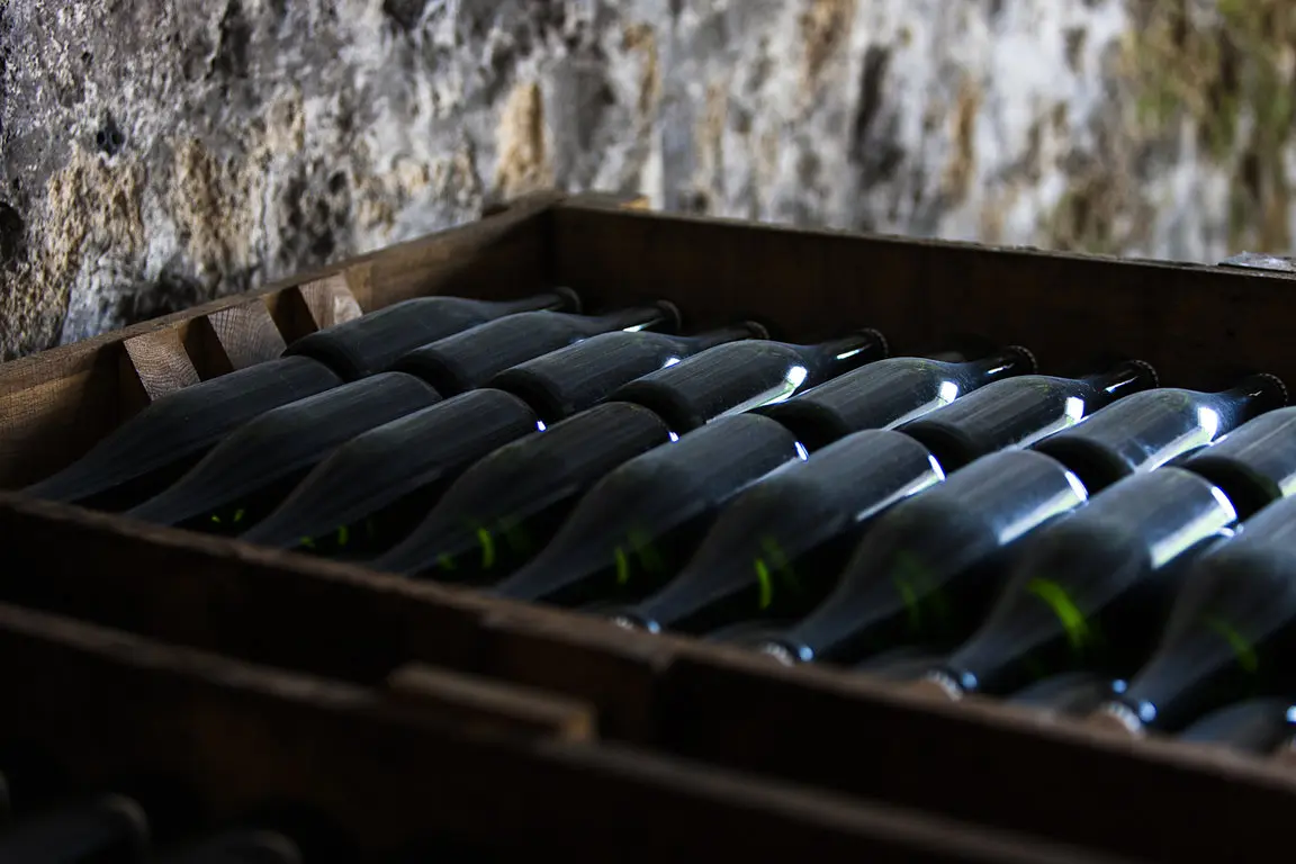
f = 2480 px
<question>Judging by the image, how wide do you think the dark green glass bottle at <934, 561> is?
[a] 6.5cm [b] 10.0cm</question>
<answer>b</answer>
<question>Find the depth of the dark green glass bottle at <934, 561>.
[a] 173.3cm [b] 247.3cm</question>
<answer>a</answer>
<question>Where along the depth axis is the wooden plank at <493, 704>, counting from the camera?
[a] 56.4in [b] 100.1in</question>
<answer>a</answer>
